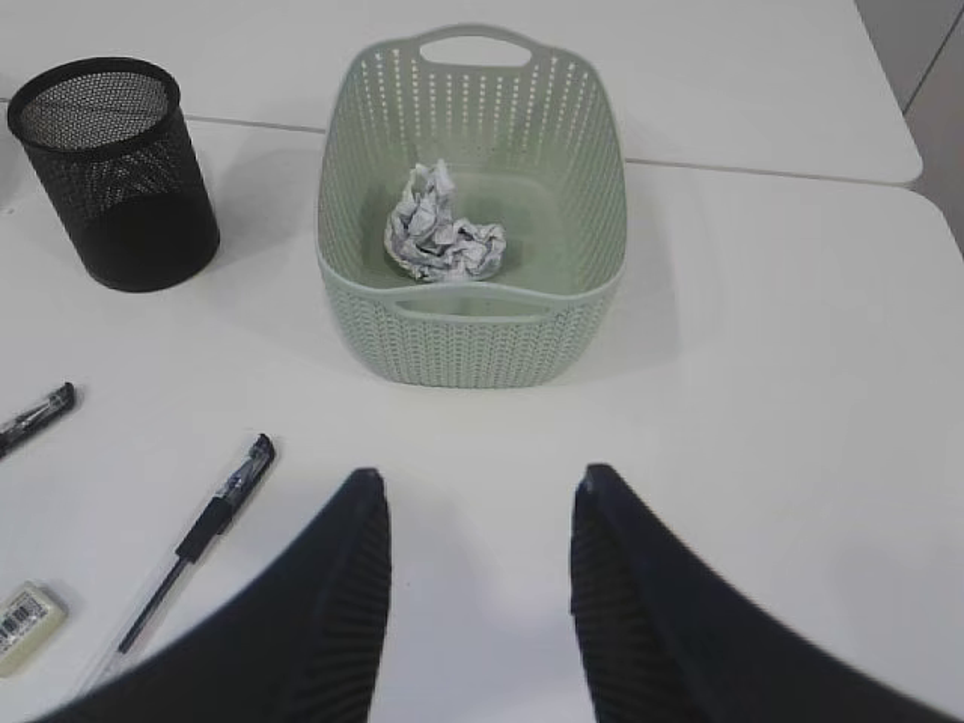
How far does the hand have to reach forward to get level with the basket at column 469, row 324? 20.8 cm.
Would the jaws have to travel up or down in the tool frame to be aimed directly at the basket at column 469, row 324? Down.
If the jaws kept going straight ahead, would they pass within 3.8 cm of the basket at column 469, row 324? No.
